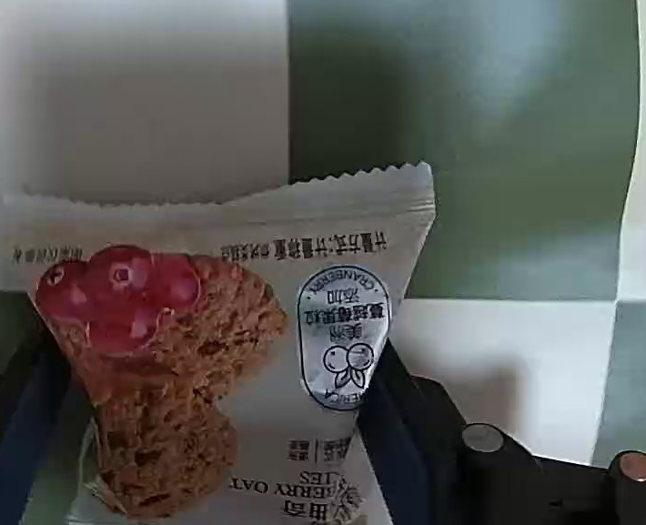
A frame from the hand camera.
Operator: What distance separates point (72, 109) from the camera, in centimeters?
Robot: It's about 10.4 centimeters away.
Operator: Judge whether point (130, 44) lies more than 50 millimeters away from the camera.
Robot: yes
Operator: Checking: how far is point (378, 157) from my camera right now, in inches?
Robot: About 4.2 inches.
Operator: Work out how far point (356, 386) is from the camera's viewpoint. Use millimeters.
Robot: About 104 millimeters.
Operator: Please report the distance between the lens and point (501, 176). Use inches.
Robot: Approximately 4.3 inches.
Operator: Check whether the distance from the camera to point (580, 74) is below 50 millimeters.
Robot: no
